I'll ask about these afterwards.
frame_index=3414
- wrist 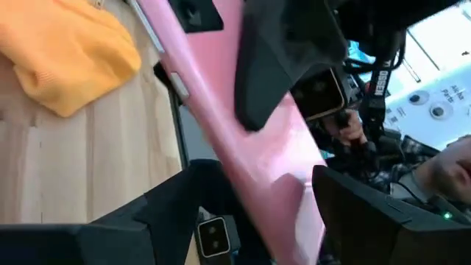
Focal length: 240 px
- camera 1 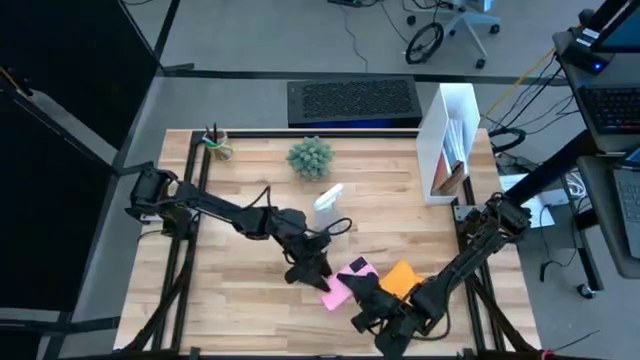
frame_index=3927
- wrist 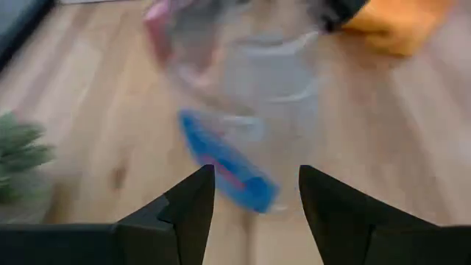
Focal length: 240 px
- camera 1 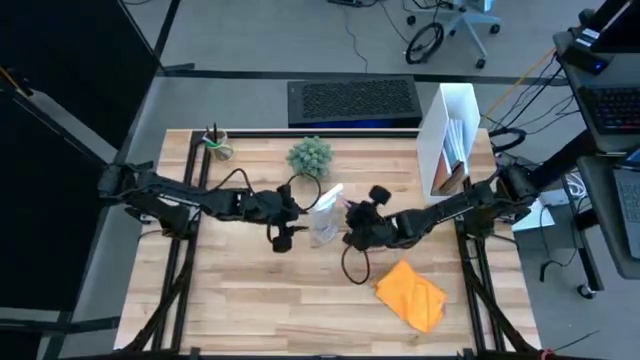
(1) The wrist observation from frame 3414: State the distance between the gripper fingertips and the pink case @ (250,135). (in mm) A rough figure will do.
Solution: 23 millimetres
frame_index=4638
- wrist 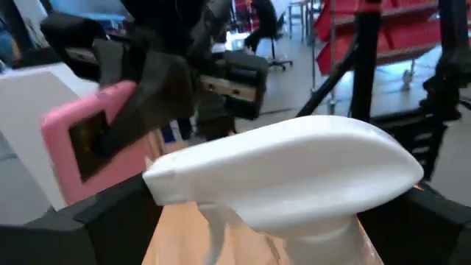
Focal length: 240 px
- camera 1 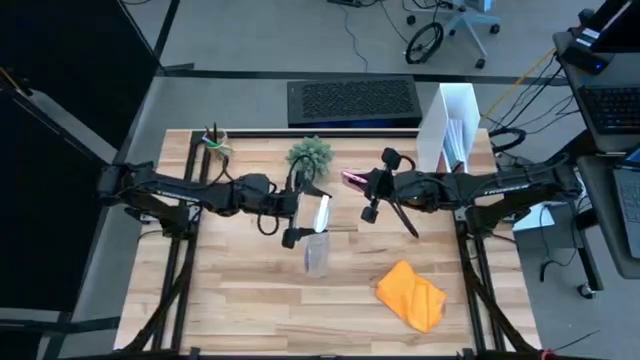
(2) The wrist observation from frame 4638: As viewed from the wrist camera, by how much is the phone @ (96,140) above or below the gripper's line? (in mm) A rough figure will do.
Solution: 3 millimetres up
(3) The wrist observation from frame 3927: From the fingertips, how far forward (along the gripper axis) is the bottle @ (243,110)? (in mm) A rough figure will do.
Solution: 180 millimetres
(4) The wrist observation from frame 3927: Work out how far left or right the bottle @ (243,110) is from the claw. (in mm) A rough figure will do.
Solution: 4 millimetres left
